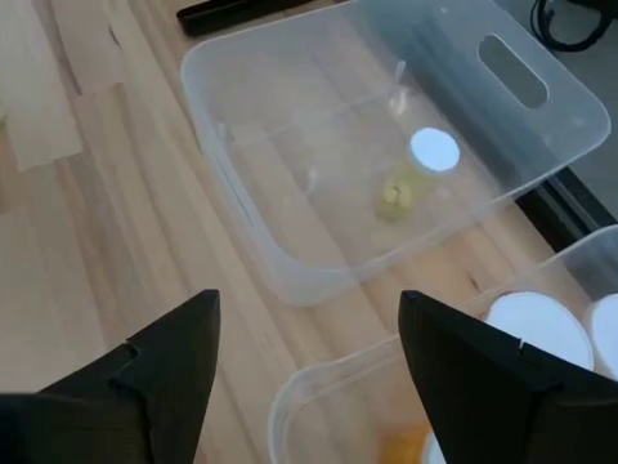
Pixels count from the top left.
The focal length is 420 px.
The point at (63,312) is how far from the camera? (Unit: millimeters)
218 mm

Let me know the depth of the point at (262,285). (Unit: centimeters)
24.3 cm

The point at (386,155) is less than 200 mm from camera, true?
no

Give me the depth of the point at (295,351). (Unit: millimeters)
229 mm

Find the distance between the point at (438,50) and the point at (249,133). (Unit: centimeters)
14.7 cm

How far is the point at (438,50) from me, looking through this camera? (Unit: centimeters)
30.4 cm

